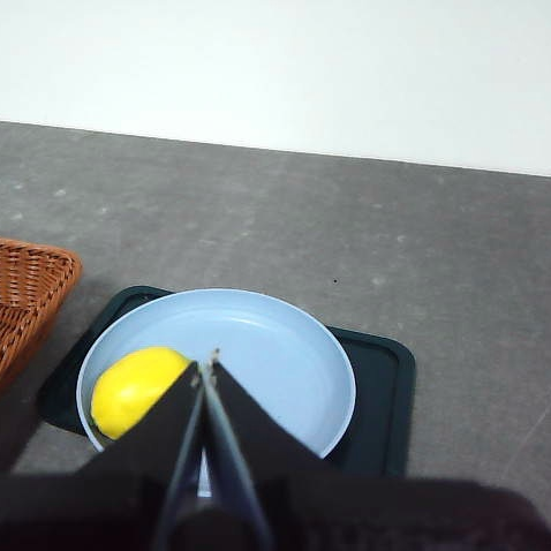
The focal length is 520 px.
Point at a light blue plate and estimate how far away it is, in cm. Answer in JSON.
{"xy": [282, 356], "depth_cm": 41.7}
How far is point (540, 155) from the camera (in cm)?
64.8
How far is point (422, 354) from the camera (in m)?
0.43
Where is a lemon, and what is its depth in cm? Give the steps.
Position in the image: (131, 385)
Edges: (97, 424), (165, 347)
Size in the image = √((165 - 97)² + (424 - 347)²) = 103 px
Actual size ≈ 6.6 cm
Distance from the camera = focal length × actual size / size in the image = 520 × 6.6 / 103 = 33.3 cm
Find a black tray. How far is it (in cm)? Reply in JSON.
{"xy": [372, 448], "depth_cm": 35.3}
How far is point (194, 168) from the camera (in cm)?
72.3
